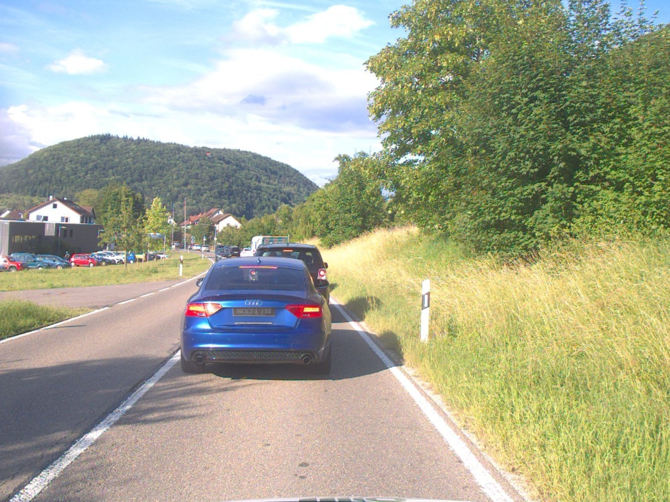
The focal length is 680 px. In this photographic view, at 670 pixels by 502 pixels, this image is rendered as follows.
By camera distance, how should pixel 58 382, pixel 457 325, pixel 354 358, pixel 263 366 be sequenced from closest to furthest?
pixel 58 382, pixel 263 366, pixel 354 358, pixel 457 325

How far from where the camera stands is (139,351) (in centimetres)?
982

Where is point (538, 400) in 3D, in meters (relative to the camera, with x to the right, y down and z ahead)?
(1.83, 1.28, 6.15)

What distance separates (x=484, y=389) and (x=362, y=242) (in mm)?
43094

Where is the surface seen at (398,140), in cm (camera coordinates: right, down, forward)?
(263, -435, 2803)

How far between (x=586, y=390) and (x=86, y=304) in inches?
588

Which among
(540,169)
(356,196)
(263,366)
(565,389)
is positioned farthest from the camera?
(356,196)

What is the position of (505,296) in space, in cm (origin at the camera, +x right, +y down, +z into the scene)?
(311, 80, 1246)

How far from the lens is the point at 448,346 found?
31.9 ft

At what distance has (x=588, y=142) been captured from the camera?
17255mm

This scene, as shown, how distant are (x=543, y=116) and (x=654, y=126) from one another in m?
2.65

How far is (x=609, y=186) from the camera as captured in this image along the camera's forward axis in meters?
18.6

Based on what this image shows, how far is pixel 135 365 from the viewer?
8.70 m

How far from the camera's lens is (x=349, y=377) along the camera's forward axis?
8071mm

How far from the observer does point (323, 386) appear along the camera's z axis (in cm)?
752

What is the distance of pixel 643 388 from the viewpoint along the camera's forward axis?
677cm

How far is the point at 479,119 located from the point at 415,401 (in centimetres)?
1523

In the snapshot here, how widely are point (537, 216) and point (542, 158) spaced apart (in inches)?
57.1

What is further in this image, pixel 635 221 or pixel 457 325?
pixel 635 221

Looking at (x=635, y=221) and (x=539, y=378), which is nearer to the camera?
(x=539, y=378)

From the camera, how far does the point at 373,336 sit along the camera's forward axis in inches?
481

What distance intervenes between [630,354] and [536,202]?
13757 millimetres

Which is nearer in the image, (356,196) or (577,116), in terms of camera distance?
(577,116)
